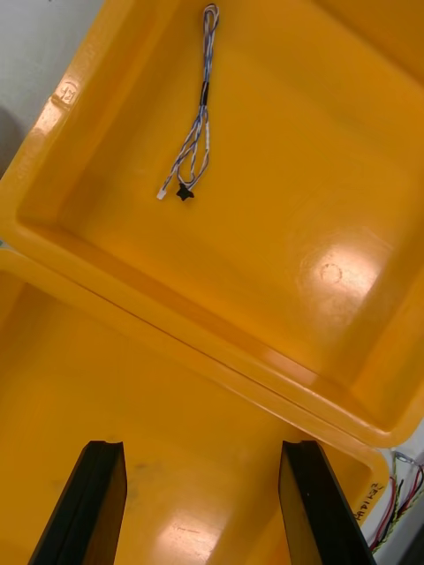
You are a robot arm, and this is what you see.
the yellow bins at (291, 266) camera range (m): 0.303
d(the yellow bins at (291, 266), the spot at pixel (107, 155)) (m): 0.178
depth to the spot at pixel (53, 305) (m): 0.286
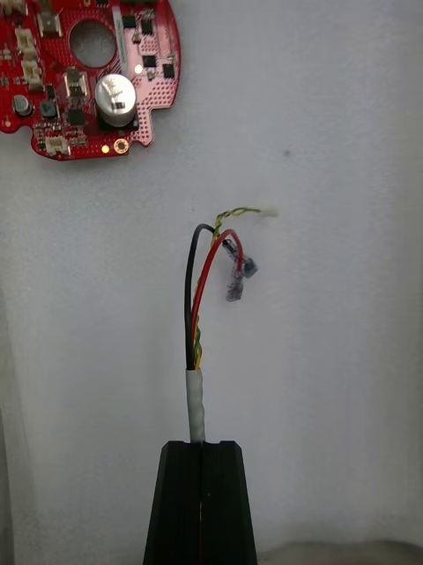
the red circuit board at (89, 76) camera range (m): 0.147
d(the red circuit board at (89, 76), the spot at pixel (195, 57)) (m): 0.048
depth to the spot at pixel (215, 139) (m): 0.162
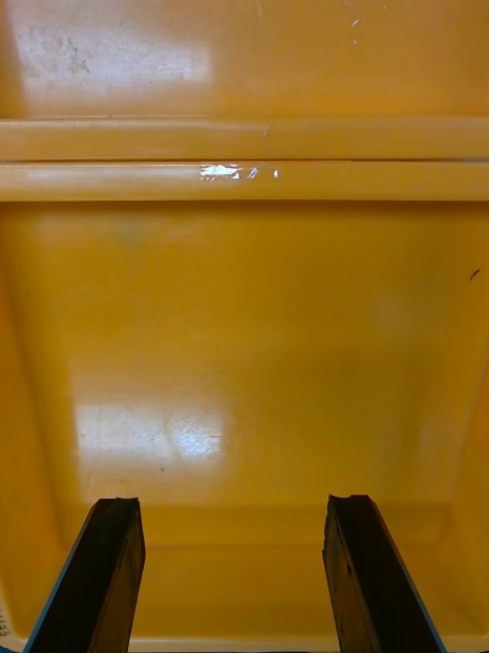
the spot at pixel (114, 350) camera range (m): 0.259
d(the bare yellow bin at (248, 337), the spot at pixel (417, 231)) (m): 0.117
depth to the bare yellow bin at (248, 337) (m): 0.258
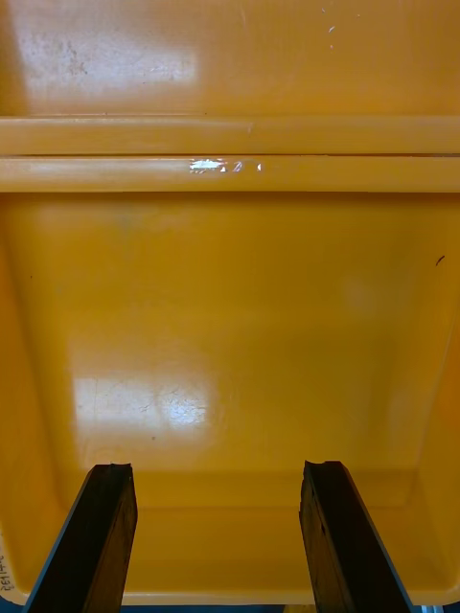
the spot at pixel (409, 372) camera range (m): 0.274
d(the bare yellow bin at (231, 288), the spot at pixel (172, 31)) (m): 0.149
depth to the bare yellow bin at (231, 288) (m): 0.250
